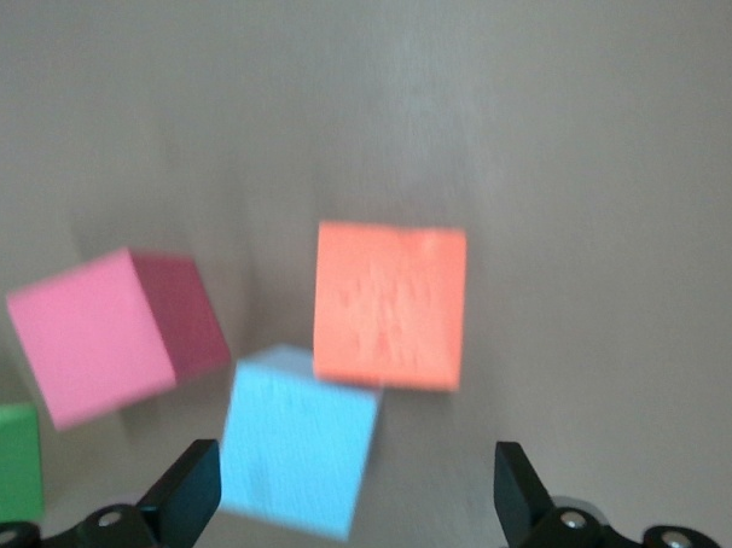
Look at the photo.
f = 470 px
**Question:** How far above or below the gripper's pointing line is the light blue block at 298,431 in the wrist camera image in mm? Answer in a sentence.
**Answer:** I'd say 3 mm up.

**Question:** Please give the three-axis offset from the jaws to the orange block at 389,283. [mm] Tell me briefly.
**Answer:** Should be 11 mm right, 64 mm up and 33 mm forward.

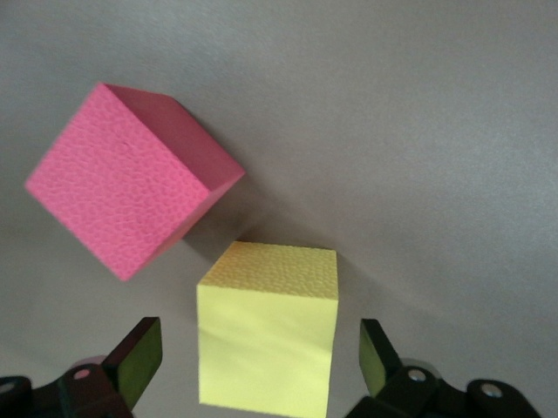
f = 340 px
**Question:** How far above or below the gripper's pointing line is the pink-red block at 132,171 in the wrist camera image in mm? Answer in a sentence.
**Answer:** I'd say 81 mm up.

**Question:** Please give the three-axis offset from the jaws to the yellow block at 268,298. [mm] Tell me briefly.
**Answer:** Should be 5 mm right, 31 mm up and 27 mm back.

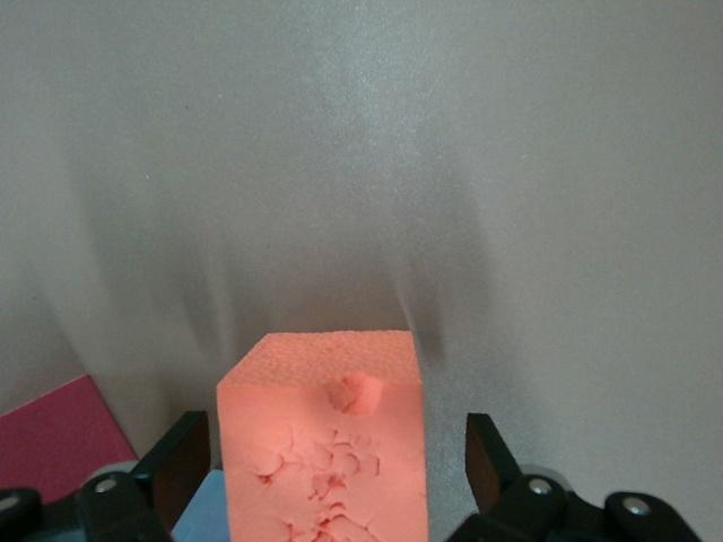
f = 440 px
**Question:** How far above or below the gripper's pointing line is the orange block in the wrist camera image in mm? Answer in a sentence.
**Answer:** I'd say 23 mm up.

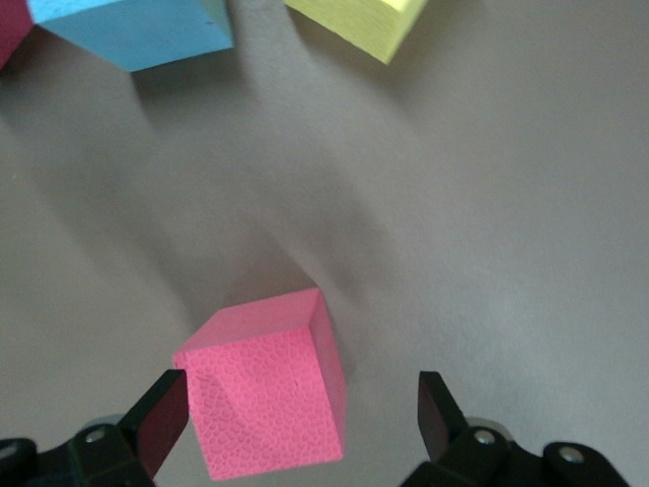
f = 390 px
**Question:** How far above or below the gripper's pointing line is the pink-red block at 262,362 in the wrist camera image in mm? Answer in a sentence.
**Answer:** I'd say 16 mm up.

